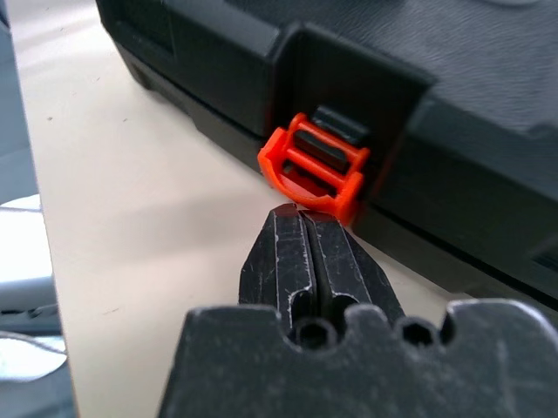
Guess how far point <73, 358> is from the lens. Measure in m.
0.104 m.

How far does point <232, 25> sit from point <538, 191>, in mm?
77 mm.

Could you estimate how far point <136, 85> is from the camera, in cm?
16.4 cm.

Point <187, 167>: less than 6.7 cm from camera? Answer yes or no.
No.

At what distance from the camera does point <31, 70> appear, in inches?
6.6 in.

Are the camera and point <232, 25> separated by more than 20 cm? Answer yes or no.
No.

